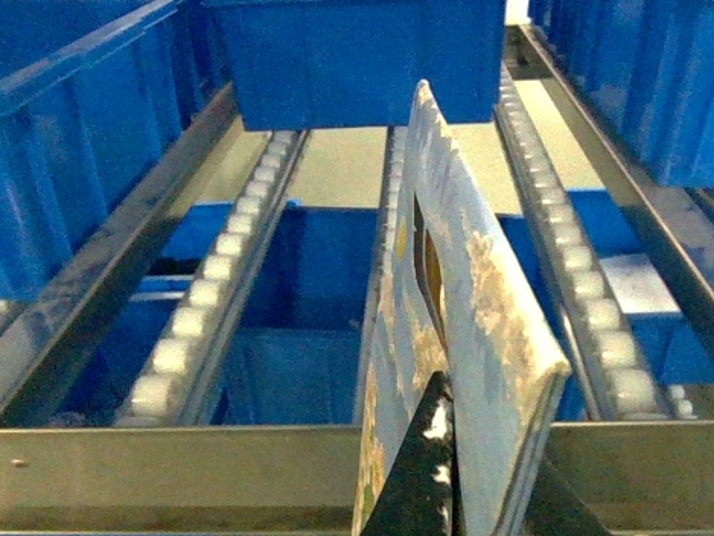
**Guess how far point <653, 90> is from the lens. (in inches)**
19.7 in.

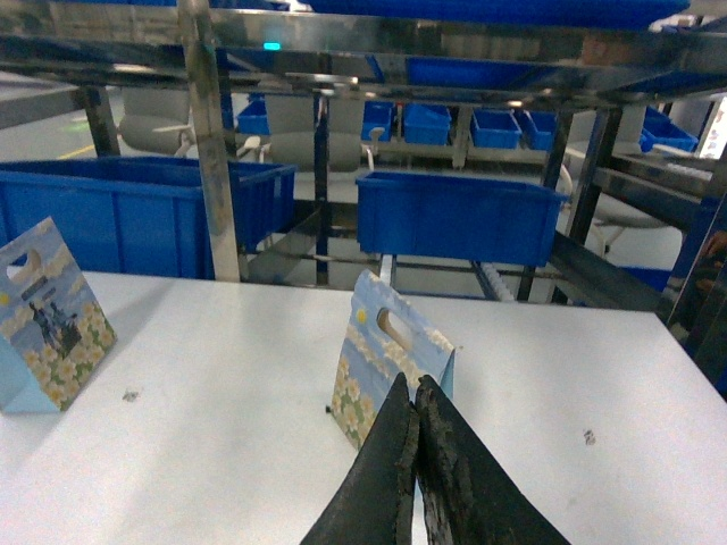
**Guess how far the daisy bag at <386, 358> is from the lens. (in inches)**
14.7 in.

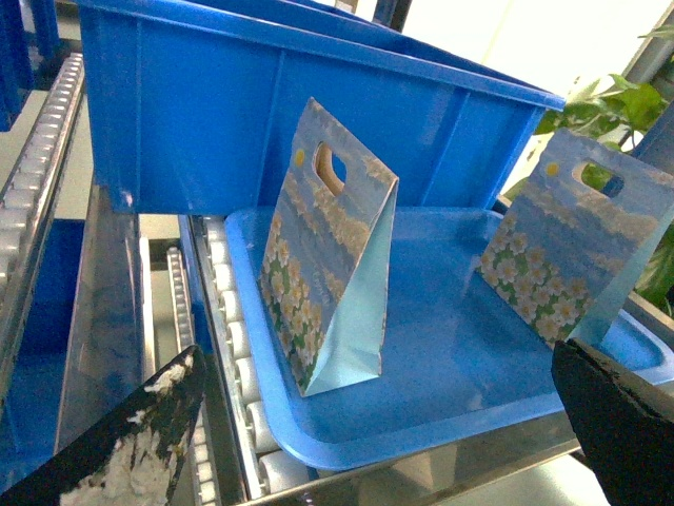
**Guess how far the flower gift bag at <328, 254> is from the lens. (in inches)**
9.7 in.

